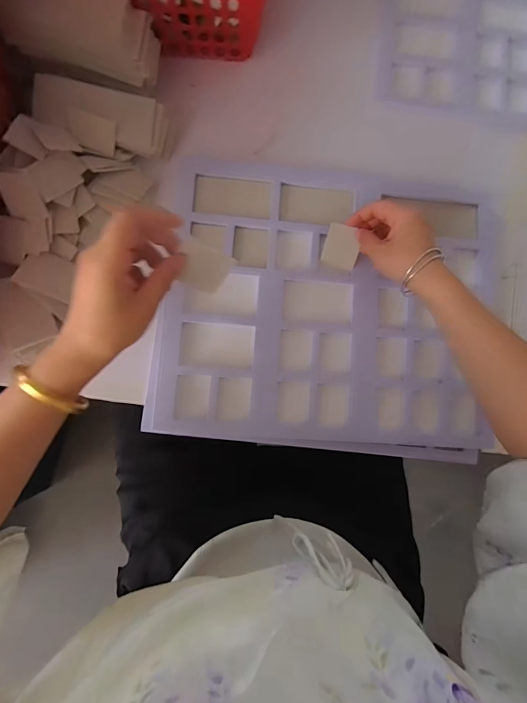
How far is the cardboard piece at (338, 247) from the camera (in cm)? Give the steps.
Edge pixels: (348, 226), (334, 269)
Real span: about 5.8 cm
Span in pixels = sqrt((348 - 334)^2 + (269 - 226)^2) = 45 px
Focal length: about 360 px
Depth = focal length * real span / span in pixels = 360 * 5.8 / 45 = 46.4 cm
